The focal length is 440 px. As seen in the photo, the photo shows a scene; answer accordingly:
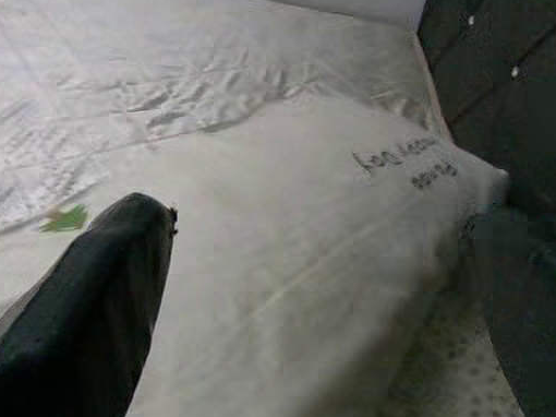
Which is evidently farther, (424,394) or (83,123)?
(83,123)

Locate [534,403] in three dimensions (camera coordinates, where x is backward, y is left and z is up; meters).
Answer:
(-0.077, -0.045, -0.034)

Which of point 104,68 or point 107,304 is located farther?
point 104,68

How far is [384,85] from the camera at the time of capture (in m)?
0.902

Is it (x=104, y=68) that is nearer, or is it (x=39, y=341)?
(x=39, y=341)

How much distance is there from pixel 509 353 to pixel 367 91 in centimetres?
84.6

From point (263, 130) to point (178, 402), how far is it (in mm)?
269

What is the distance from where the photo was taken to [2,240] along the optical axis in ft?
1.126

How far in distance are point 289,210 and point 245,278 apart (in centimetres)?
7.3

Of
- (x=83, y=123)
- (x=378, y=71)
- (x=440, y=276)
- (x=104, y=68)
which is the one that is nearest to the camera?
(x=440, y=276)

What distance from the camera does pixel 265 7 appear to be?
1.145 m

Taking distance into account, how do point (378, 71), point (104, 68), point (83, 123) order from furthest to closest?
point (378, 71), point (104, 68), point (83, 123)

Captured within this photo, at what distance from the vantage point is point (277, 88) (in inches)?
32.85

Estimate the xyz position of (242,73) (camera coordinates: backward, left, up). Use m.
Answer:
(-0.859, 0.068, 0.261)

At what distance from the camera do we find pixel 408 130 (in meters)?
0.508

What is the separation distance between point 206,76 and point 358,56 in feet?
1.212

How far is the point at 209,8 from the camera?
108.4cm

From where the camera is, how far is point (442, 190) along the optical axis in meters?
0.443

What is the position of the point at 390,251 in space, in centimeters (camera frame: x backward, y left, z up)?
(-36.2, -9.2, -3.5)

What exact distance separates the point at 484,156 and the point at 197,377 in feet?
1.792

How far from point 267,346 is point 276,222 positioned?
9.7 cm

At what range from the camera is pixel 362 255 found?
13.59 inches

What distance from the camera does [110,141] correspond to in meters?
0.643
